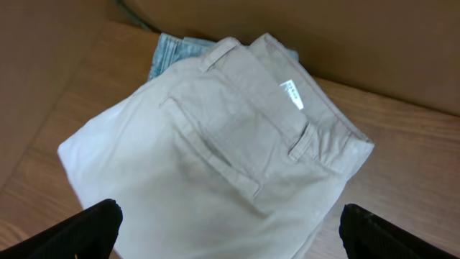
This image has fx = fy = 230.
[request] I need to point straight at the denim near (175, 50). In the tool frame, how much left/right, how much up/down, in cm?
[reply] You'd move 7.2cm to the left and 3.3cm up.
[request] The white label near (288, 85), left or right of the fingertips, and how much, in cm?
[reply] 7.0cm to the right, roughly.
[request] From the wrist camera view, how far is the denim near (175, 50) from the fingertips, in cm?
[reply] That's about 25.6cm.
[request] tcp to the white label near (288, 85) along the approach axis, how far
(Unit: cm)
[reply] Roughly 20.6cm.
